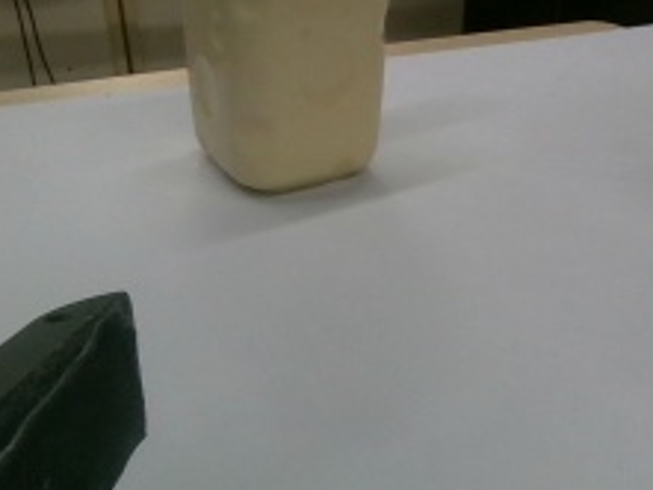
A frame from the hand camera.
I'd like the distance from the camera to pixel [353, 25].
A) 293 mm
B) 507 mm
A
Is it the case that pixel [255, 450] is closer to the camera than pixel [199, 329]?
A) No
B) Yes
B
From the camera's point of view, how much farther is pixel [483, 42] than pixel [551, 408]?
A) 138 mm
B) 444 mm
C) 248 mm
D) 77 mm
B
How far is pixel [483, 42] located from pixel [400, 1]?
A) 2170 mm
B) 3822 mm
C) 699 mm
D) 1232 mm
D
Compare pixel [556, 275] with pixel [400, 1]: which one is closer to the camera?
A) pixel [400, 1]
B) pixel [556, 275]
B
